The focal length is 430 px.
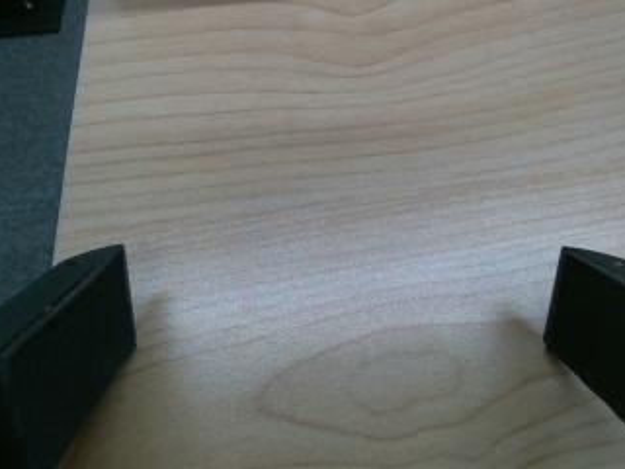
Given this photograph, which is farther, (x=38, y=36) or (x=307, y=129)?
(x=38, y=36)

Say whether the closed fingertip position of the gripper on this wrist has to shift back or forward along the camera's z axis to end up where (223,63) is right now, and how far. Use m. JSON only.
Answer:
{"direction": "forward", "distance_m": 0.022}

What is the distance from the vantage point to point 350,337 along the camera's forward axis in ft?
0.322

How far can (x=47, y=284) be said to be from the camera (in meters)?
0.068

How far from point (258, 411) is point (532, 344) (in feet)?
0.210

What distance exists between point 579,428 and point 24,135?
1183 millimetres

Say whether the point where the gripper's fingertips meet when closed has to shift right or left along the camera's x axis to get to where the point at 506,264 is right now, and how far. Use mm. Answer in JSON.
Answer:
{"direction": "right", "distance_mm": 42}

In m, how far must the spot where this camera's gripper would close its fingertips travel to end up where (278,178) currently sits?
0.028

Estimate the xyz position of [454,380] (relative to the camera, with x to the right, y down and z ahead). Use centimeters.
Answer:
(3.1, 3.2, 9.4)

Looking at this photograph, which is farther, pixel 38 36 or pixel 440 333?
pixel 38 36

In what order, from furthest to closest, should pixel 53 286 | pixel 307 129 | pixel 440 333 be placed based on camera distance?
pixel 307 129, pixel 440 333, pixel 53 286

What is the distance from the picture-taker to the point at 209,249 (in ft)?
0.351

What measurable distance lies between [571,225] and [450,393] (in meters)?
0.057

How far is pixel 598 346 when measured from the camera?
7.5cm

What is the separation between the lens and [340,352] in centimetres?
9.6

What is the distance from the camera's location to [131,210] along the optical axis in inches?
4.37

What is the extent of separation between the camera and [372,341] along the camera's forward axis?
98 mm

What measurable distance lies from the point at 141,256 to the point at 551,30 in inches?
6.00

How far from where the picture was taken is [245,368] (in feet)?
0.309

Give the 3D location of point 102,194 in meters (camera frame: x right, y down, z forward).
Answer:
(-0.057, -0.011, 0.113)

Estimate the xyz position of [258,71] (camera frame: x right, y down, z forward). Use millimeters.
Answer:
(-17, -52, 135)

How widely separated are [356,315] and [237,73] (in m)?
0.085

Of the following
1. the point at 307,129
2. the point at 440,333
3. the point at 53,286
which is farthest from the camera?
the point at 307,129

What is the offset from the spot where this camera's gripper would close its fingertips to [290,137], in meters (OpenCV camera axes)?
(-0.013, -0.036, 0.010)

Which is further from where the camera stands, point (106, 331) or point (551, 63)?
point (551, 63)

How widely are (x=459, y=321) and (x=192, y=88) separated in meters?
0.102

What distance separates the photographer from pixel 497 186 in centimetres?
11.8
